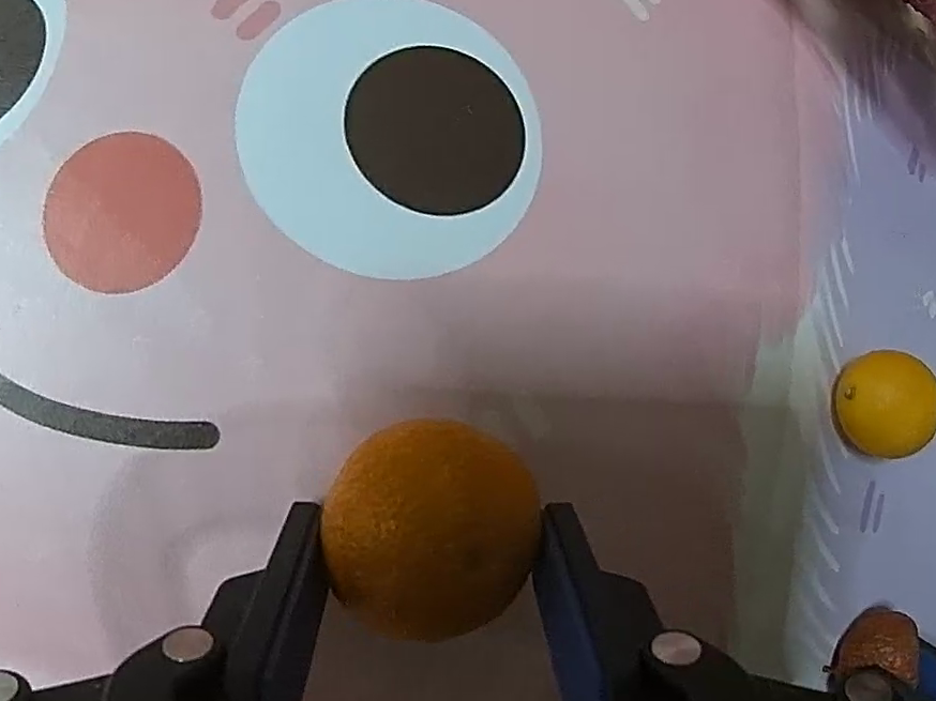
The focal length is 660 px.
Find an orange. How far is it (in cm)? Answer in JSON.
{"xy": [427, 528], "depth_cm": 10.0}
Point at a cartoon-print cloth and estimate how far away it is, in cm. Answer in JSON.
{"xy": [154, 117], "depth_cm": 12.6}
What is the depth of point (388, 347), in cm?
13.6
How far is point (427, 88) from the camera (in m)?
0.141
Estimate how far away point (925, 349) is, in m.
0.184
